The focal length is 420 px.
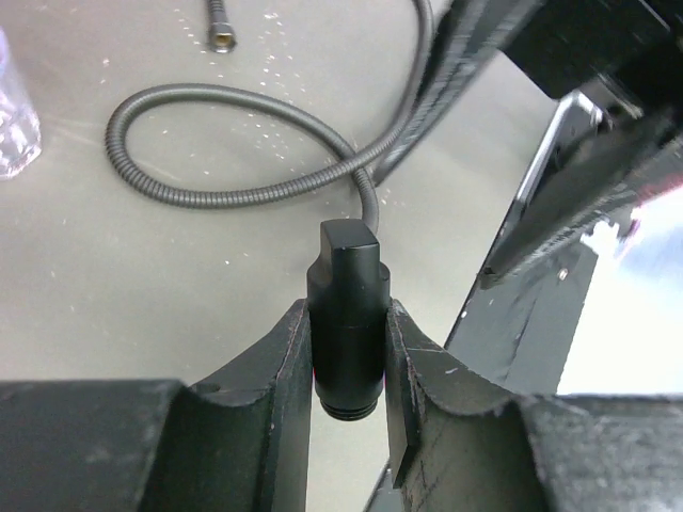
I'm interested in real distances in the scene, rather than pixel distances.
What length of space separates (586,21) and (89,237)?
12.62 inches

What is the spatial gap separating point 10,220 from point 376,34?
1.247 feet

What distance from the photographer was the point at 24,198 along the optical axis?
295 mm

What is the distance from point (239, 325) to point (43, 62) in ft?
0.856

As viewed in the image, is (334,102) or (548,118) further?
(548,118)

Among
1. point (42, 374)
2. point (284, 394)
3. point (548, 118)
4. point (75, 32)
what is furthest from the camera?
point (548, 118)

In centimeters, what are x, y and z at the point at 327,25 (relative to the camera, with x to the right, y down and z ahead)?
(-2.1, -24.2, 43.3)

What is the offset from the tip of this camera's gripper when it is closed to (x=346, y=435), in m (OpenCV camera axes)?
(-0.001, 0.118, 0.169)

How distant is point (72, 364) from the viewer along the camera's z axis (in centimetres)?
27.5

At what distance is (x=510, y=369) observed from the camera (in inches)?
14.76

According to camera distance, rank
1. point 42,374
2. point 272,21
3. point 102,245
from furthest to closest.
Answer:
point 272,21 > point 102,245 > point 42,374

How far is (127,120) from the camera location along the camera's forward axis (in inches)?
13.13

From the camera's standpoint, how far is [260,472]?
0.064 metres

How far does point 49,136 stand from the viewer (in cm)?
31.3

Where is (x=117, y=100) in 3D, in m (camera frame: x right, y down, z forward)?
(-0.187, -0.128, 0.338)

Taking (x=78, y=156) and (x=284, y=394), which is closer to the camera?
(x=284, y=394)

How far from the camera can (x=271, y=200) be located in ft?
1.157

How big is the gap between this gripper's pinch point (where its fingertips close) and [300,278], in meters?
0.198

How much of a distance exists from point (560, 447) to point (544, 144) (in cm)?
52.2

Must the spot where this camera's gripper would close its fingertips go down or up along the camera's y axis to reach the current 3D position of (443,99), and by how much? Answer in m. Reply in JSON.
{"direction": "up", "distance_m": 0.069}

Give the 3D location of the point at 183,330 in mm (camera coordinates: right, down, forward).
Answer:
(-120, 54, 303)

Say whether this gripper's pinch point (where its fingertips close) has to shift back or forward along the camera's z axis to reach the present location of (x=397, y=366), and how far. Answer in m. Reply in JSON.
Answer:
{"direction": "back", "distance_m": 0.053}

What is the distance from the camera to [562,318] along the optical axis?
411mm

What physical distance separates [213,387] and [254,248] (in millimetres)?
270

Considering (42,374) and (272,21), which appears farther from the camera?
(272,21)

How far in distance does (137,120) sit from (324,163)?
160mm

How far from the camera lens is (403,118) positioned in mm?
424
